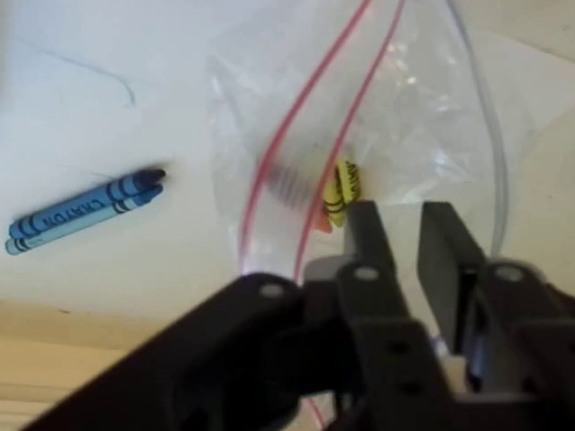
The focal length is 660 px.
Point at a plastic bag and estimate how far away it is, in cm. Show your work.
Location: (345, 73)
Edges: (212, 125), (474, 58)
Apparent span = √((474 − 212)² + (125 − 58)²) = 270 px
Actual span ≈ 9.1 cm
Depth = focal length × actual span ÷ apparent span = 660 × 9.1 ÷ 270 = 22.2 cm
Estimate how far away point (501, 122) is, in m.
0.238
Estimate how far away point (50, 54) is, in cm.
20.1
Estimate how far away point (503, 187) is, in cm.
27.8
